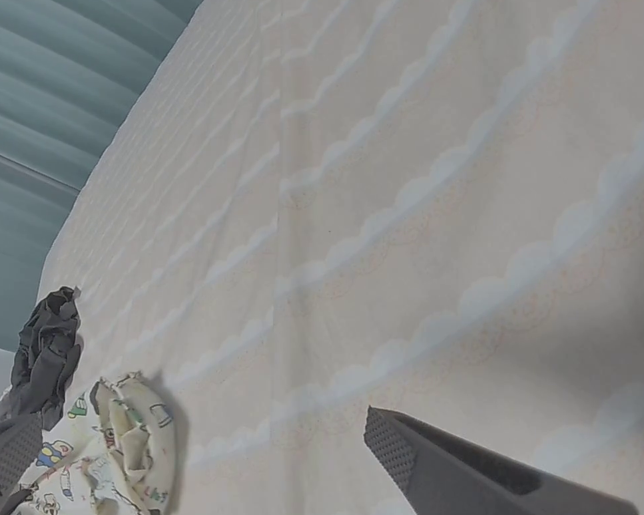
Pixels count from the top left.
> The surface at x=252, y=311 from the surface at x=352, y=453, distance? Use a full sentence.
The distance from the surface at x=252, y=311 to the surface at x=352, y=453 is 14 centimeters.
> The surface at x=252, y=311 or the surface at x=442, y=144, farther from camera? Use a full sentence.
Of the two, the surface at x=252, y=311 and the surface at x=442, y=144, the farther is the surface at x=252, y=311.
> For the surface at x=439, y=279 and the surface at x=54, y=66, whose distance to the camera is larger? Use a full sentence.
For the surface at x=439, y=279 versus the surface at x=54, y=66, the deeper object is the surface at x=54, y=66.
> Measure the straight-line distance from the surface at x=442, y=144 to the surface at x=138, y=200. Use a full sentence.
Between the surface at x=442, y=144 and the surface at x=138, y=200, the distance is 55 centimeters.
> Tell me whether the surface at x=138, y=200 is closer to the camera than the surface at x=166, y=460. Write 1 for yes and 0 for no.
0
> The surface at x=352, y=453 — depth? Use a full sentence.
The surface at x=352, y=453 has a depth from the camera of 18 centimeters.
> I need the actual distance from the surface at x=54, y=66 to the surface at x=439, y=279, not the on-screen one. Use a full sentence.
The surface at x=439, y=279 lies at a distance from the surface at x=54, y=66 of about 160 centimeters.
